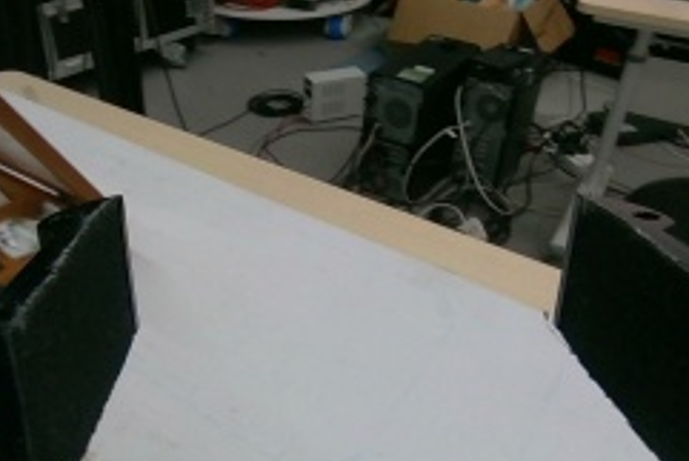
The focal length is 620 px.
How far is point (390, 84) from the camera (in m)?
1.612
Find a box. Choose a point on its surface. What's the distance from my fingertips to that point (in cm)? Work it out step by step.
Where the fingertips would meet: pixel (346, 304), depth ~ 11.2 cm
Box: pixel (450, 4), depth ~ 238.6 cm
Ahead = object depth - fingertip depth = 238.6 - 11.2 = 227.4 cm
Right of the fingertips ~ 58.1 cm
Down from the fingertips ~ -102.0 cm
Distance = sqrt(ahead**2 + right**2 + down**2) = sqrt(227.4**2 + 58.1**2 + (-102.0)**2) = 255.9 cm
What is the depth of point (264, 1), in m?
2.811
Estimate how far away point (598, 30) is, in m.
2.496
